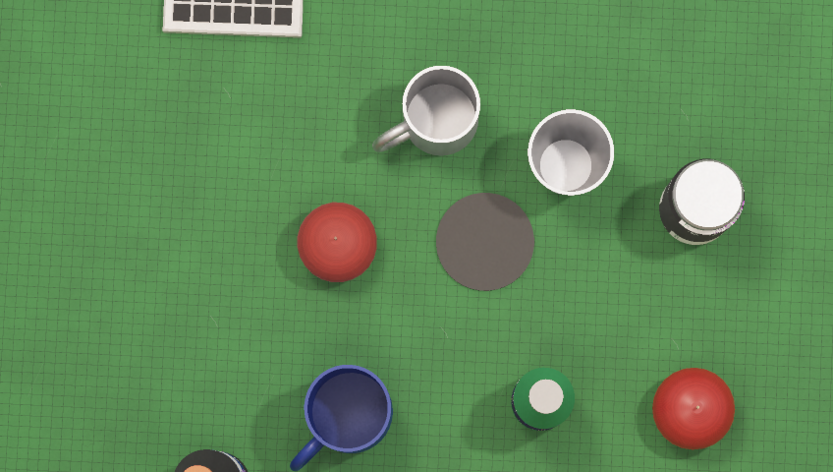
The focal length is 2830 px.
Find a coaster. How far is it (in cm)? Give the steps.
Pixel: (484, 241)
Opposite edges: (436, 241), (533, 241)
Apparent span = 533 - 436 = 97 px
Physical span ~ 9.1 cm
Distance from the camera = focal length * physical span / apparent span = 2830 * 9.1 / 97 = 265.5 cm
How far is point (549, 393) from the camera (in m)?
2.493
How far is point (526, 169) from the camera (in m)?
2.653
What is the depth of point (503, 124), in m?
2.657
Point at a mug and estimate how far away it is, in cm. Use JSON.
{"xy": [436, 113], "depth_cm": 265.4}
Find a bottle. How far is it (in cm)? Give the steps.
Pixel: (542, 399)
Opposite edges: (511, 399), (574, 399)
Apparent span = 574 - 511 = 63 px
Physical span ~ 5.6 cm
Distance from the camera = focal length * physical span / apparent span = 2830 * 5.6 / 63 = 251.6 cm
